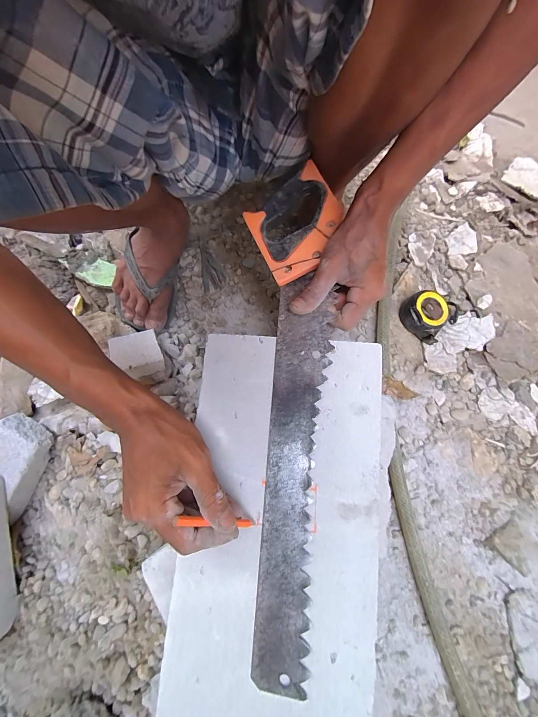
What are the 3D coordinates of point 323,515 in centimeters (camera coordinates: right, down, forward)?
(5.5, 15.9, 30.7)

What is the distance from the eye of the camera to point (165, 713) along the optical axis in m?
0.28

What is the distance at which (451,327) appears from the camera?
1.714ft

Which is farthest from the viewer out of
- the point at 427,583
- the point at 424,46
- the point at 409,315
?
the point at 409,315

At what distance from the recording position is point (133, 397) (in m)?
0.27

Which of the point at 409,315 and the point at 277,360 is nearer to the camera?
the point at 277,360

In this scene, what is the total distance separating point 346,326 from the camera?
33.2cm

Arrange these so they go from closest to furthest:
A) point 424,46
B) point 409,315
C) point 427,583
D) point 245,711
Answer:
point 424,46, point 245,711, point 427,583, point 409,315

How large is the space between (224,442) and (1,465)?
0.33 meters

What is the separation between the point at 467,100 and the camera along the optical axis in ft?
0.85

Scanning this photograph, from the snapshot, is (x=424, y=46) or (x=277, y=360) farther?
(x=277, y=360)

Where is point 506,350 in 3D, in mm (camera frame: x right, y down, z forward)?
(395, -14, 504)

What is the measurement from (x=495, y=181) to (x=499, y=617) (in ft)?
2.44

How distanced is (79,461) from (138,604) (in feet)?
0.69

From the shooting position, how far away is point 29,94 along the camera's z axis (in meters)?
0.15

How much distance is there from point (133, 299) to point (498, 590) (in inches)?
26.73

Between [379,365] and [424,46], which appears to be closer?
[424,46]

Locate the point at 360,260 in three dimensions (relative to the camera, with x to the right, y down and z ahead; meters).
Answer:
(0.096, -0.104, 0.319)

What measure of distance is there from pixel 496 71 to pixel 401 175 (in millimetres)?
92

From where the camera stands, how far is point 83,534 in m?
0.42

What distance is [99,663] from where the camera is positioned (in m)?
0.37

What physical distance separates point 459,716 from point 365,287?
53.1cm

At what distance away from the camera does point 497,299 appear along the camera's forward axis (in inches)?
20.69
